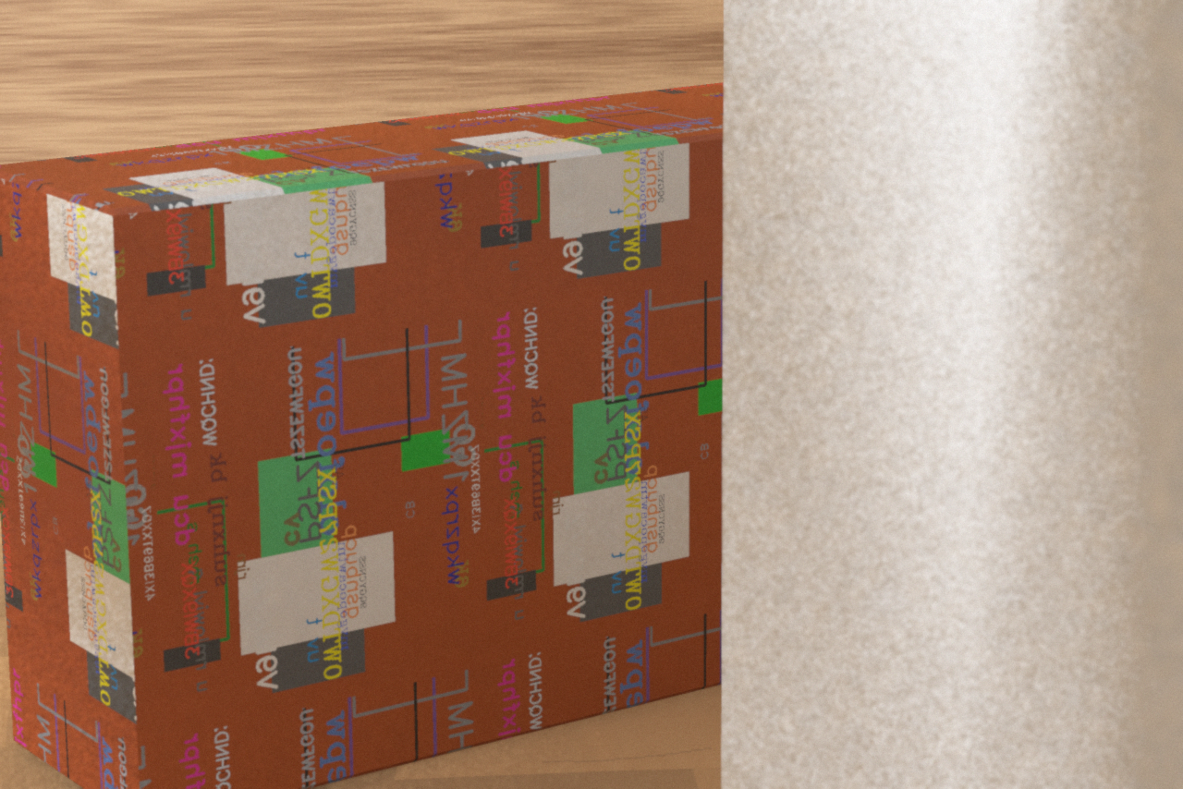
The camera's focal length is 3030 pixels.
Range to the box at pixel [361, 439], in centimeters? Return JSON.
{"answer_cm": 41.7}
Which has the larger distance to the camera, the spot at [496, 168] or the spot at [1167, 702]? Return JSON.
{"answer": "spot at [496, 168]"}
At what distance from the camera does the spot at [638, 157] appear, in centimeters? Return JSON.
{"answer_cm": 43.5}
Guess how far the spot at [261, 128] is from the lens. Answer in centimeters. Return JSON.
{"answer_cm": 72.8}
